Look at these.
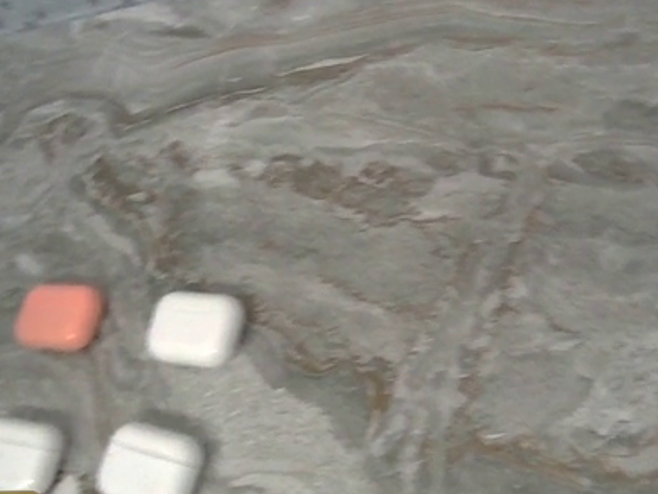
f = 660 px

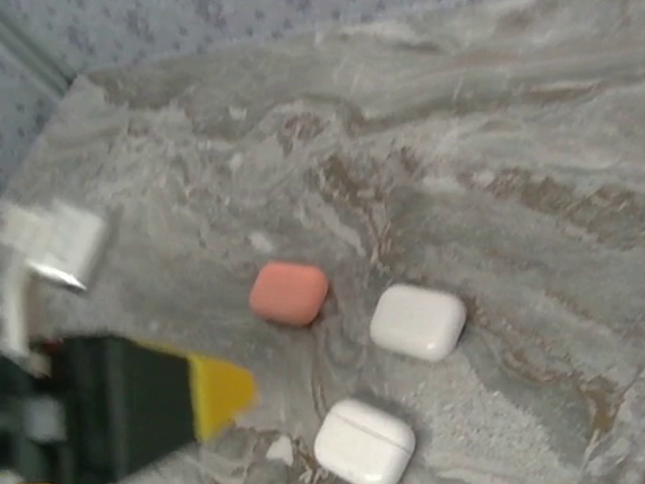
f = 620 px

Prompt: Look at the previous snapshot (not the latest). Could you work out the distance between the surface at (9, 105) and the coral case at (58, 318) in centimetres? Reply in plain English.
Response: Somewhere around 26 cm.

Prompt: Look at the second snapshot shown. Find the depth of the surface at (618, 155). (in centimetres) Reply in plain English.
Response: Roughly 39 cm.

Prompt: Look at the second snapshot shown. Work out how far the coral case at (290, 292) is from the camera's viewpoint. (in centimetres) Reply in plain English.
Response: Maybe 44 cm.

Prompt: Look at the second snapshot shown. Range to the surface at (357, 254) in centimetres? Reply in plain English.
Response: Close to 45 cm.

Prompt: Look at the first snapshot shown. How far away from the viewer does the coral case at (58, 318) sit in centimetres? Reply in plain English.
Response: Roughly 44 cm from the viewpoint.

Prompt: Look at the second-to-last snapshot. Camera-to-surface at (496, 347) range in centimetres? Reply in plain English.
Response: 34 cm or so.

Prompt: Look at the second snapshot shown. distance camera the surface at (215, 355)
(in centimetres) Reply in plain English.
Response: It's roughly 47 cm from the lens.

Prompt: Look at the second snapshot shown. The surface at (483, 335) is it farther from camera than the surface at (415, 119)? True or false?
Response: False

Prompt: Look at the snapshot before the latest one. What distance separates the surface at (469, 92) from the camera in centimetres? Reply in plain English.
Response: Estimated at 42 cm.

